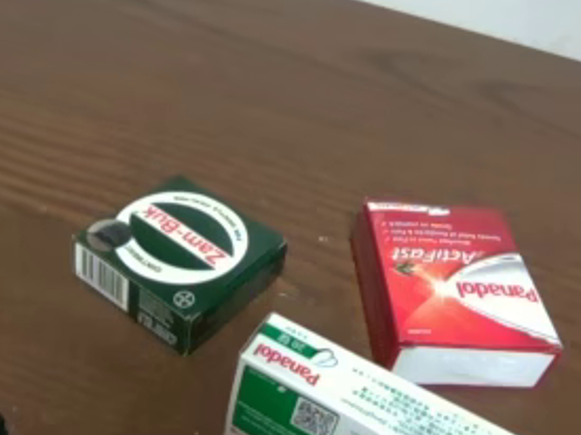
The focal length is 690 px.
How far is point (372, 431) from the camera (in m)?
0.206
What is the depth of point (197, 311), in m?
0.263
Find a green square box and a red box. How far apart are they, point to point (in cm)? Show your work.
Green square box: pixel (178, 258), depth ≈ 27.9 cm
Red box: pixel (455, 313), depth ≈ 28.1 cm
Offset in the image plane ≈ 11.5 cm
Depth offset = 28.1 − 27.9 = 0.2 cm
Total distance = √(offset in the image plane² + depth offset²) = √(11.5² + 0.2²) = 11.5 cm
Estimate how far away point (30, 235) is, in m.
0.309
